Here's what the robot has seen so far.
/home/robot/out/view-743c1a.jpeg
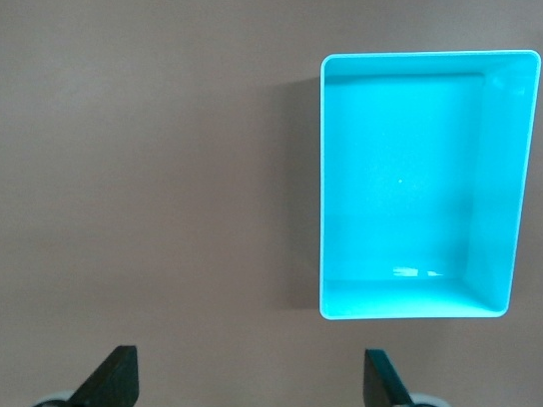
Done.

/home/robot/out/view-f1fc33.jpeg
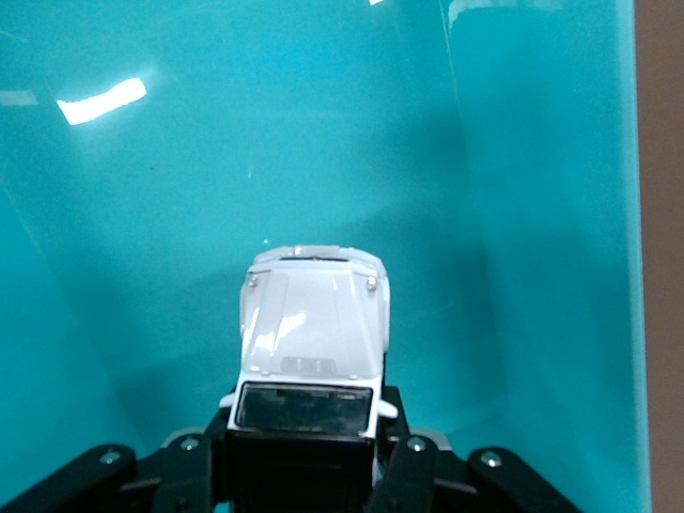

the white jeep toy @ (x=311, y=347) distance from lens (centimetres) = 13.7
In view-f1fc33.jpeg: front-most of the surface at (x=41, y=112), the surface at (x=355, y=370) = surface at (x=355, y=370)
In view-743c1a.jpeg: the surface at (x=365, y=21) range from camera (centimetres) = 51.4
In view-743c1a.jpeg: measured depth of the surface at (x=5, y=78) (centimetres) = 54.7
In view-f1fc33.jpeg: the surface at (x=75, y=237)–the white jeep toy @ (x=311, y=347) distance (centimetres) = 14.5
